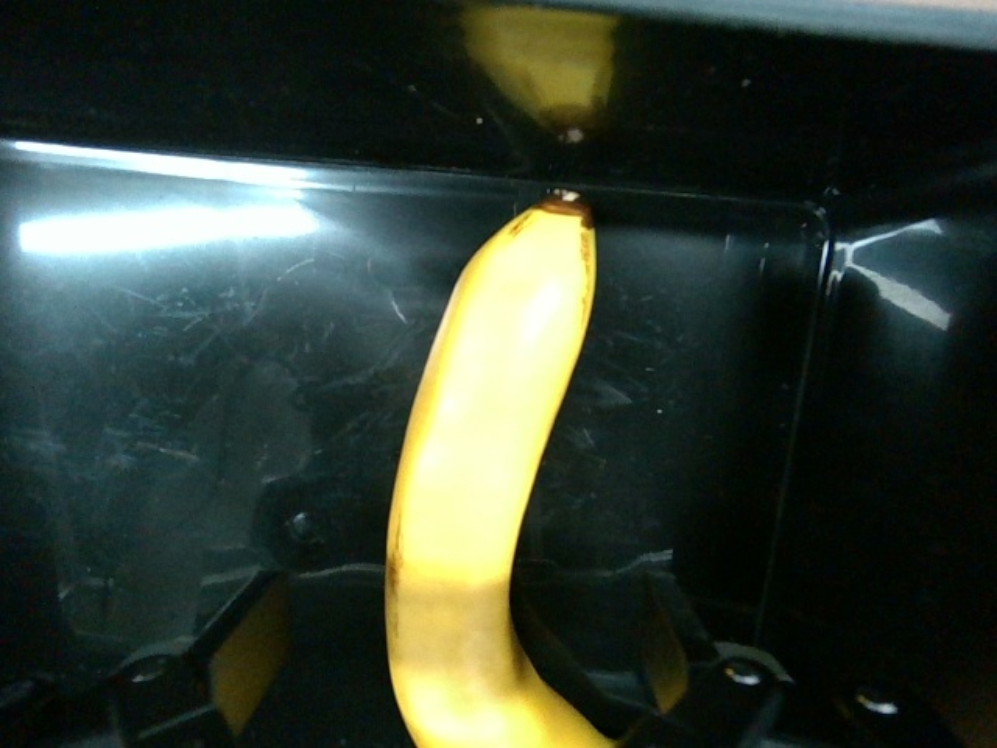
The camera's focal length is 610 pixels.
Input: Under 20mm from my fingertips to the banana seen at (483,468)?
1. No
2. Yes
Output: 1. No
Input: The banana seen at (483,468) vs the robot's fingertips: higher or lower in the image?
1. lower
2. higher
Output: 2. higher
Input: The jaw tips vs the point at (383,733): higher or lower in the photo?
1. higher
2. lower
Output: 1. higher
